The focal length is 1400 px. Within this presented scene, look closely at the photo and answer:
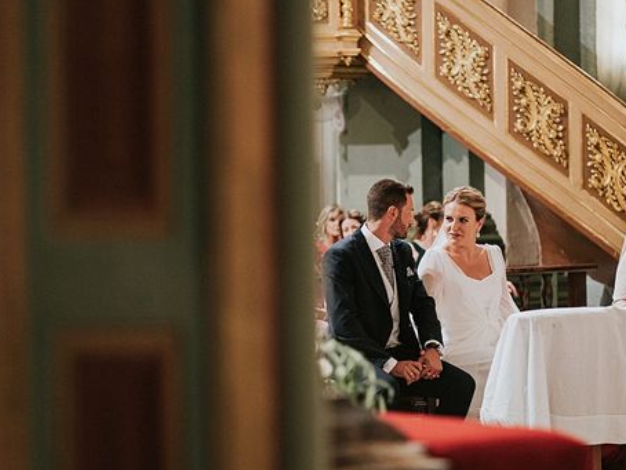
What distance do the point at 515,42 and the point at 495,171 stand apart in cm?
126

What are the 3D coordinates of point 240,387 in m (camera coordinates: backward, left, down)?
(-1.87, 0.10, 0.20)

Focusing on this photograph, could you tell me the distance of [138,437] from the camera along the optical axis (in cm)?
184

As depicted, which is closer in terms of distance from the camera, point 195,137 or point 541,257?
point 195,137

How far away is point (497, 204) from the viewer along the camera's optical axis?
11188 millimetres

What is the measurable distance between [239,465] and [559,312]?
4462 millimetres

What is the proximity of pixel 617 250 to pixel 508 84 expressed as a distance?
147cm

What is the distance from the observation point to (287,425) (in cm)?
189

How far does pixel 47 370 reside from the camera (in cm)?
182

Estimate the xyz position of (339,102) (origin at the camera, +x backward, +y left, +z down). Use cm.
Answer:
(-1158, -22, -109)

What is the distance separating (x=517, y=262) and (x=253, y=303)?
932 centimetres

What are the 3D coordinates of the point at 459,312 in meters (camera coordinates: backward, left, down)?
(-7.10, -0.75, 0.39)

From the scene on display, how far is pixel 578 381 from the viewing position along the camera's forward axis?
242 inches

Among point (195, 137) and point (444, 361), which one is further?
point (444, 361)

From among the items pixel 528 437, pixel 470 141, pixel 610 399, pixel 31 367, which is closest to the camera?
pixel 31 367

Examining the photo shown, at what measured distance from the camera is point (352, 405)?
2.49 meters

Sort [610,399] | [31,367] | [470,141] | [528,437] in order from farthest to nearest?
1. [470,141]
2. [610,399]
3. [528,437]
4. [31,367]

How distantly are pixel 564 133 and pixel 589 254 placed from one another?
1.14m

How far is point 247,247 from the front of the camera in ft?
6.17

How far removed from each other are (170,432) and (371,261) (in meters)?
4.83

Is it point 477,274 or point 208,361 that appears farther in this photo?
point 477,274

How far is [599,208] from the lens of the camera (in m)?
10.3

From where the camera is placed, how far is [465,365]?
23.3 ft
